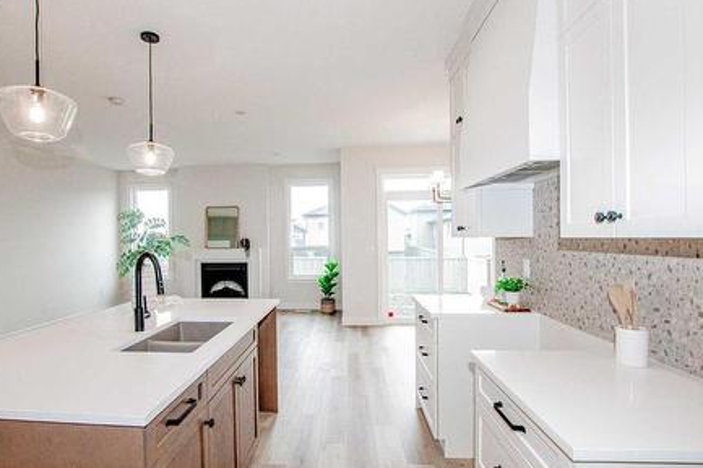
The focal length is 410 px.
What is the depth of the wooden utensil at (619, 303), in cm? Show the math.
Edge pixels: (617, 284), (623, 326)
Actual size: about 15.0 cm
Size in pixels = sqrt((623 - 617)^2 + (326 - 284)^2) = 42 px
Depth = focal length * actual size / size in pixels = 410 * 15.0 / 42 = 146.4 cm
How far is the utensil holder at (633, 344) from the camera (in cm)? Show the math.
Edge pixels: (631, 328), (631, 367)
Actual size: about 13.4 cm
Size in pixels = 367 - 328 = 39 px
Depth = focal length * actual size / size in pixels = 410 * 13.4 / 39 = 140.9 cm
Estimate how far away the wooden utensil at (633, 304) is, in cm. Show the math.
Edge pixels: (634, 285), (634, 326)
Actual size: about 14.0 cm
Size in pixels = 326 - 285 = 41 px
Depth = focal length * actual size / size in pixels = 410 * 14.0 / 41 = 140.0 cm
